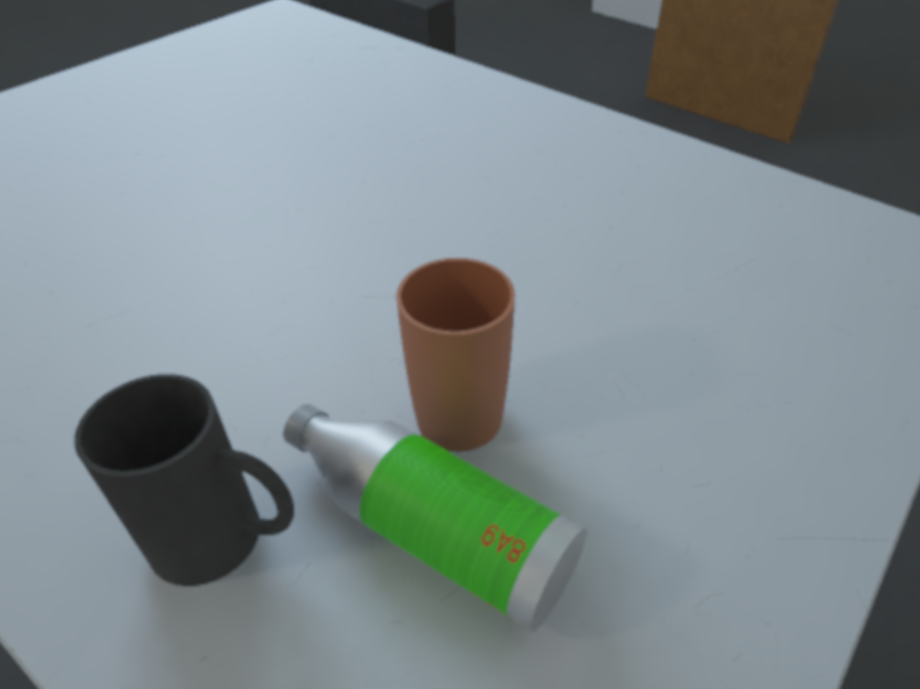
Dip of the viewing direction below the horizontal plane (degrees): 44
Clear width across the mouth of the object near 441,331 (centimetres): 7
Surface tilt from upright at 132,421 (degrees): 0
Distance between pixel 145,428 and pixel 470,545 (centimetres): 20
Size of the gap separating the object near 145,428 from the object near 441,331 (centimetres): 11
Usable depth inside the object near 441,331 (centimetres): 12
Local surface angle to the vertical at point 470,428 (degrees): 4
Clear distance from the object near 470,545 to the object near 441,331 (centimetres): 2
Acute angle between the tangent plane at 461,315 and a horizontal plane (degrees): 88
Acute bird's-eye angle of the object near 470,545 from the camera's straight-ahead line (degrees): 54
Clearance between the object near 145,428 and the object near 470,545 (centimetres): 3
